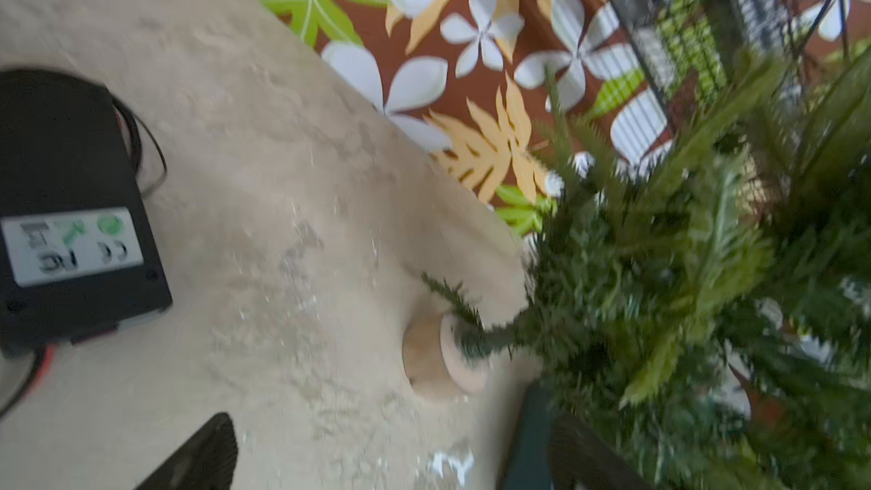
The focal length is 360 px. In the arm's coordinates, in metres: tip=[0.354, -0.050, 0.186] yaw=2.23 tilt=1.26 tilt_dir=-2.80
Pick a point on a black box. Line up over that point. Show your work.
Black box: at (49, 204)
Where the gripper would land: (171, 485)
Error right in the picture ≈ -0.105 m
Error up in the picture ≈ 0.104 m
Picture right, in the arm's axes = (cos(yaw), sin(yaw)) = (cos(2.23), sin(2.23)) = (-0.612, 0.790)
Picture up, in the arm's axes = (-sin(yaw), cos(yaw)) = (-0.790, -0.612)
Move = error right × picture right + error up × picture up = -0.105 × (-0.612, 0.790) + 0.104 × (-0.790, -0.612) = (-0.018, -0.147) m
Target = tip + move = (0.354, -0.050) + (-0.018, -0.147) = (0.336, -0.197) m
Length of the move = √((-0.018)² + (-0.147)²) = 0.148 m
Lined up already (within 0.02 m)? 0.148 ≥ 0.02, so no
